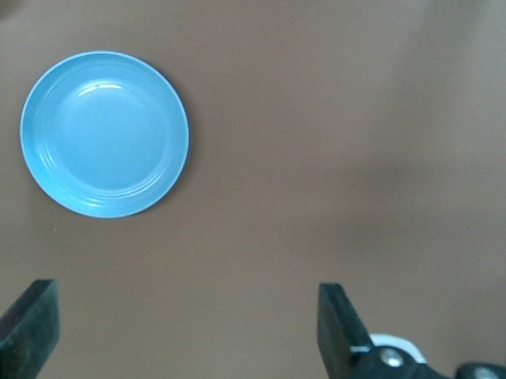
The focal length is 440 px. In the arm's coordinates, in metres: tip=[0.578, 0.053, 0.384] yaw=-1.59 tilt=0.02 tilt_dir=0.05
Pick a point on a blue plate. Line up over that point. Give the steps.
Blue plate: pixel (102, 121)
Going straight down, the gripper lands at: (210, 152)
Gap right in the picture ≈ -0.130 m
Gap up in the picture ≈ 0.040 m
Picture right, in the arm's axes = (cos(yaw), sin(yaw)) = (cos(-1.59), sin(-1.59)) = (-0.019, -1.000)
Picture up, in the arm's axes = (-sin(yaw), cos(yaw)) = (1.000, -0.019)
Move = gap right × picture right + gap up × picture up = -0.130 × (-0.019, -1.000) + 0.040 × (1.000, -0.019) = (0.042, 0.129) m
Goal = tip + move = (0.578, 0.053) + (0.042, 0.129) = (0.620, 0.182) m
Distance to move = √(0.042² + 0.129²) = 0.136 m
Lined up already (within 0.02 m)? 0.136 ≥ 0.02, so no
